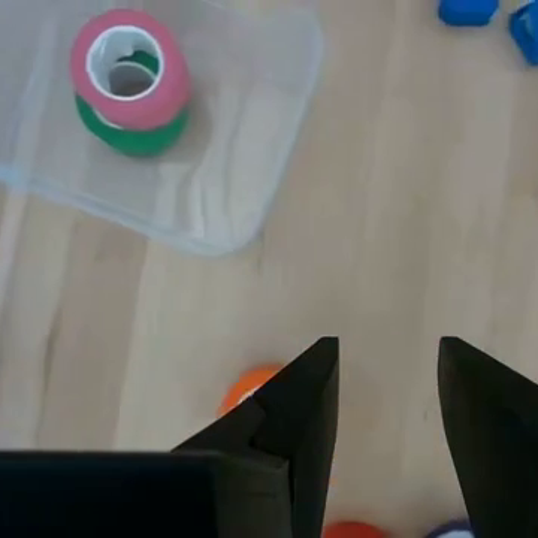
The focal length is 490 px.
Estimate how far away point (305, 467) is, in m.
0.07
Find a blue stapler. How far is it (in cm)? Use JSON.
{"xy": [535, 36], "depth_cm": 32.8}
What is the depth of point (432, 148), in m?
0.34
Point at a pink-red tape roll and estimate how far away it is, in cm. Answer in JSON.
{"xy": [123, 32], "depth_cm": 26.8}
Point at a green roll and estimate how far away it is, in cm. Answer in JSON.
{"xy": [133, 142], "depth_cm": 29.7}
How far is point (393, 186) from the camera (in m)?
0.33
